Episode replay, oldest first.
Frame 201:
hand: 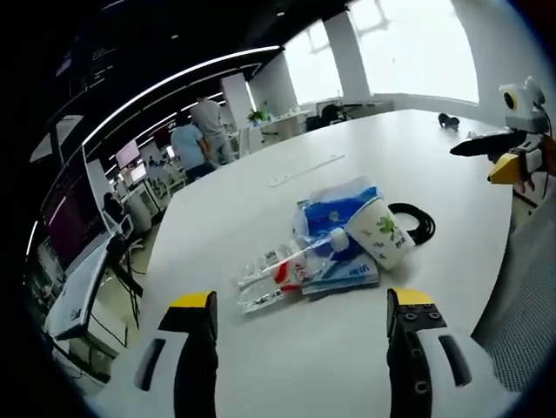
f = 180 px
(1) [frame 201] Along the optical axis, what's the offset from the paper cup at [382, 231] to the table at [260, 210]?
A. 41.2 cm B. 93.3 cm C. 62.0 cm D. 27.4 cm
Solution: D
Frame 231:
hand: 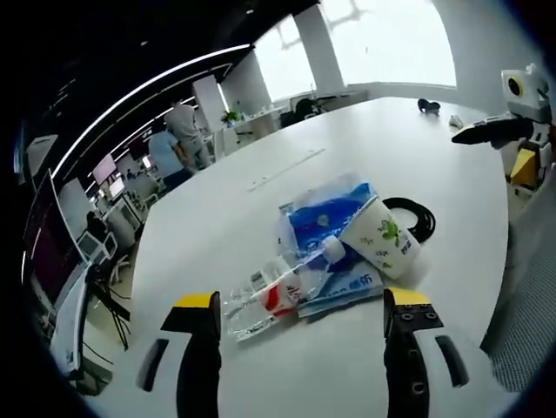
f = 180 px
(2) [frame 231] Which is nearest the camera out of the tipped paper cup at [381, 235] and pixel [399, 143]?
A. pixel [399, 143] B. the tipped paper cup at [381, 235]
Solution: B
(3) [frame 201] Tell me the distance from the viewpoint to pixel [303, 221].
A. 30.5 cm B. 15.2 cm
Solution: A
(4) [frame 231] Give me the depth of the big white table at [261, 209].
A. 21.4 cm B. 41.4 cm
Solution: B
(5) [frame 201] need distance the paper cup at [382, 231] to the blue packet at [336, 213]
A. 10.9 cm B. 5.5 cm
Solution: A
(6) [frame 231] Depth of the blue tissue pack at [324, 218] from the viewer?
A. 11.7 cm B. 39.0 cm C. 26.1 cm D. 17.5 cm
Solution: C
